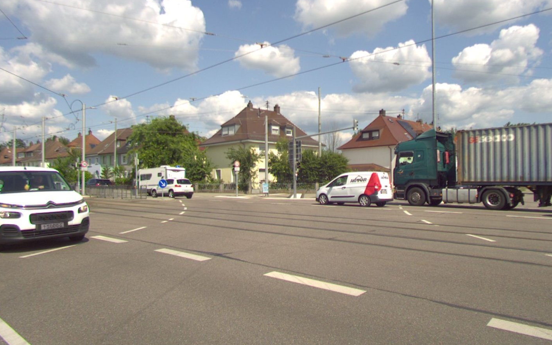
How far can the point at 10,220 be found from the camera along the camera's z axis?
8.27 meters

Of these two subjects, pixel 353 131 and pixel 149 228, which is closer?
pixel 149 228

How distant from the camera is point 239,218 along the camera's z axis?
15.3 m

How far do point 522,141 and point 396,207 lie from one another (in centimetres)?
612

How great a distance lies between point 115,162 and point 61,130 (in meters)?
31.1

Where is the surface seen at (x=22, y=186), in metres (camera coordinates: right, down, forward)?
(-6.59, 0.34, 10.34)

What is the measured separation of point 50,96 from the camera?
18.2m

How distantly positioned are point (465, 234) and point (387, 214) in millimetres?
5646

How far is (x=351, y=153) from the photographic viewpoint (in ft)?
191

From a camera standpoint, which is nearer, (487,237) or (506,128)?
(487,237)

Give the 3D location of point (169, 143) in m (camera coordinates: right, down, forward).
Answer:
(-13.93, -3.72, 51.59)

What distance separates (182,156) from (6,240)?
1708 inches

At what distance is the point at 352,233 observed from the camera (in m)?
10.3

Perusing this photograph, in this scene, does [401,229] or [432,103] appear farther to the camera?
[432,103]

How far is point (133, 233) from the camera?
1047cm

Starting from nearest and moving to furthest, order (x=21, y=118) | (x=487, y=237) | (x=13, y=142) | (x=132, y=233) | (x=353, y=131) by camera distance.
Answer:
(x=487, y=237) → (x=132, y=233) → (x=21, y=118) → (x=353, y=131) → (x=13, y=142)

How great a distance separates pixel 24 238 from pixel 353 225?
8.78m

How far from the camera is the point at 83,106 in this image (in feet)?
128

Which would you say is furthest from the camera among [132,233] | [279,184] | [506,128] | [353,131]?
[279,184]

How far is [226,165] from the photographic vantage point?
1966 inches

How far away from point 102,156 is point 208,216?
2382 inches

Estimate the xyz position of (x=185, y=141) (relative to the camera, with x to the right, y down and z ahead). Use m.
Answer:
(-12.54, -4.22, 54.49)

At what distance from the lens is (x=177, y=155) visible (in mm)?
51014
